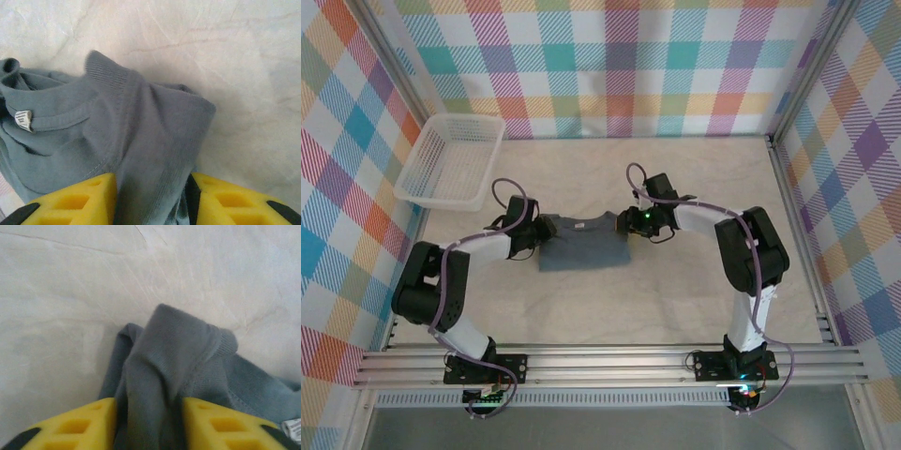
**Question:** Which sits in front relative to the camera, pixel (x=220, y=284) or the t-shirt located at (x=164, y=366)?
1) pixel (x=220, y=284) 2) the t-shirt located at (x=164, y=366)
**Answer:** 2

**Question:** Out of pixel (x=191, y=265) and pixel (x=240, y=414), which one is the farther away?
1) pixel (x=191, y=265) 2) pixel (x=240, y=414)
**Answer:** 1

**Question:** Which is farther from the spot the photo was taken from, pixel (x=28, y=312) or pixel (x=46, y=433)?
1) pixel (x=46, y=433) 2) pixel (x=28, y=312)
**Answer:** 2

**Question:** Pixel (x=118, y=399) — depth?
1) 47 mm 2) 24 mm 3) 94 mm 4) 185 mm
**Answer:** 3

